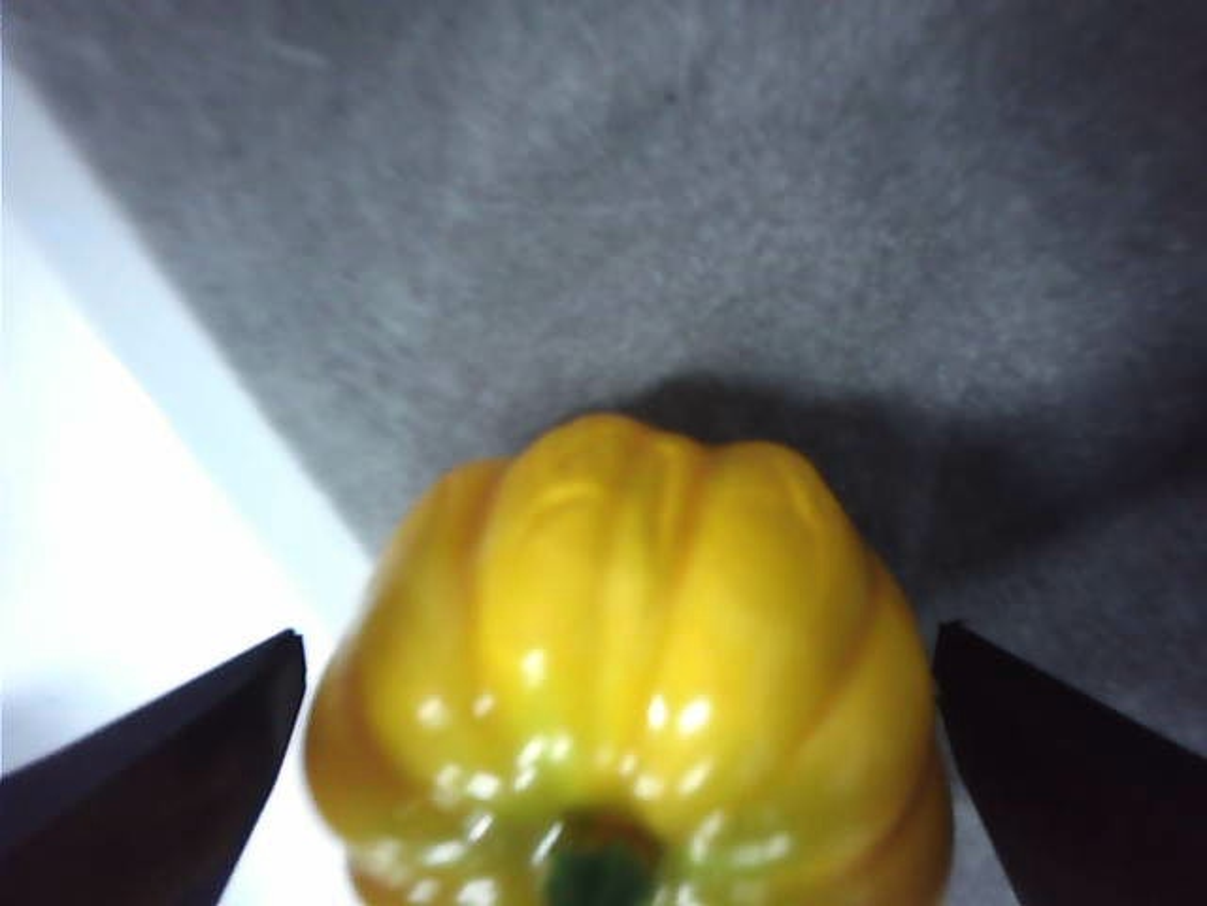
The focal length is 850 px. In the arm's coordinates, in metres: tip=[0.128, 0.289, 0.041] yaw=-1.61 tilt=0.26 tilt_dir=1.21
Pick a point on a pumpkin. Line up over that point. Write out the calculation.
Pumpkin: at (632, 661)
Going straight down, the gripper lands at: (625, 654)
Gap right in the picture ≈ 0.009 m
Gap up in the picture ≈ 0.019 m
Picture right, in the arm's axes = (cos(yaw), sin(yaw)) = (cos(-1.61), sin(-1.61)) = (-0.039, -0.999)
Picture up, in the arm's axes = (-sin(yaw), cos(yaw)) = (0.999, -0.039)
Move = gap right * picture right + gap up * picture up = 0.009 * (-0.039, -0.999) + 0.019 * (0.999, -0.039) = (0.019, -0.010) m
Goal = tip + move = (0.128, 0.289) + (0.019, -0.010) = (0.147, 0.279) m
Length of the move = sqrt(0.019^2 + (-0.010)^2) = 0.021 m
Lined up before moving (within 0.02 m)? 0.021 >= 0.02, so no
